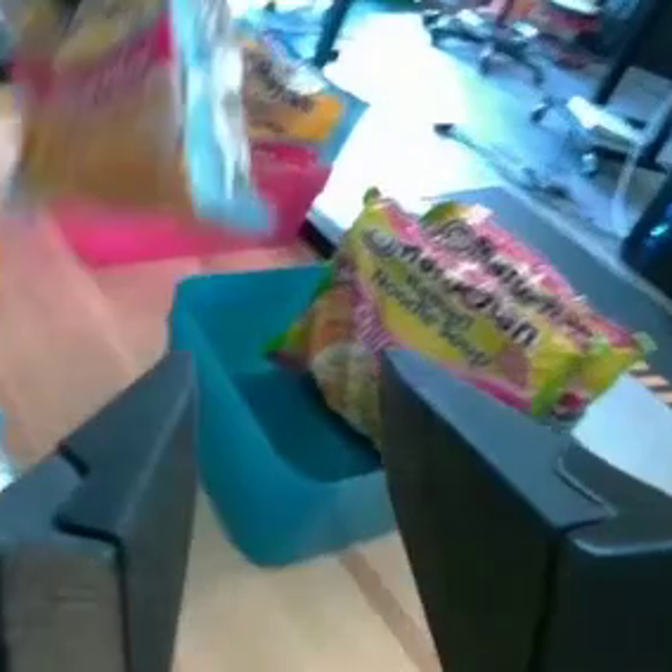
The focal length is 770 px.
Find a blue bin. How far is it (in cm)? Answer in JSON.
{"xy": [301, 502], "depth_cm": 29.2}
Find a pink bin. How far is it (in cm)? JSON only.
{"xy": [287, 166], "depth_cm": 49.1}
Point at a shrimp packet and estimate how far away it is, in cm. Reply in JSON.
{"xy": [124, 60], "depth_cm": 22.5}
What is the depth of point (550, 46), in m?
4.85
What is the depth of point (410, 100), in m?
3.56
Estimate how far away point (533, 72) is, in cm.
458.3
